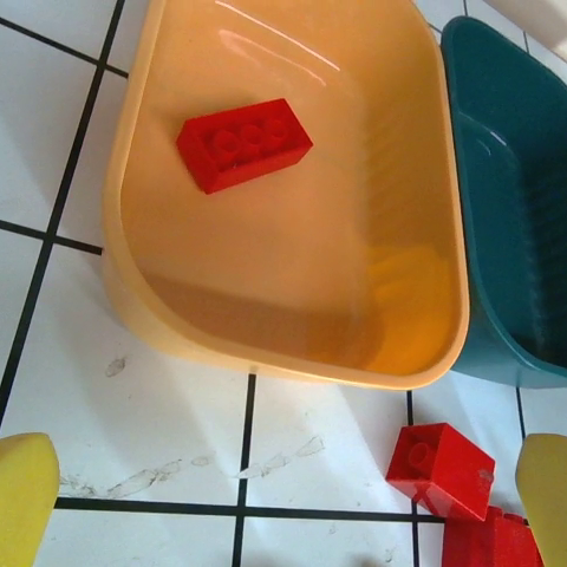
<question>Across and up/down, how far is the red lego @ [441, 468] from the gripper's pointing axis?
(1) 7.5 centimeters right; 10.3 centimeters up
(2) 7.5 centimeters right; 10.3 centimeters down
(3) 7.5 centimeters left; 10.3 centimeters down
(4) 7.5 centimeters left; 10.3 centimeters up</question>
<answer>(2) 7.5 centimeters right; 10.3 centimeters down</answer>
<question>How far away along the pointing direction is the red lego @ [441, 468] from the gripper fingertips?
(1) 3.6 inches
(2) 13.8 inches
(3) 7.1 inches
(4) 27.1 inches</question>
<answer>(1) 3.6 inches</answer>
